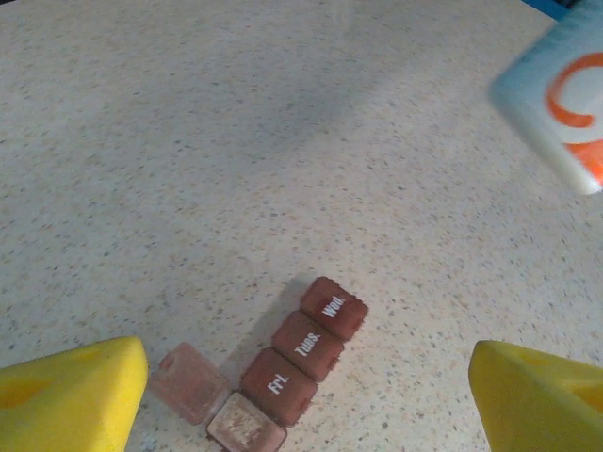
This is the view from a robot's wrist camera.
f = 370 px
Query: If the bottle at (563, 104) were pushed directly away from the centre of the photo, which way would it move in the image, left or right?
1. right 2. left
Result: 1
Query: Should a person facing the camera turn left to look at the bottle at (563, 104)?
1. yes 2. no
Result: 1
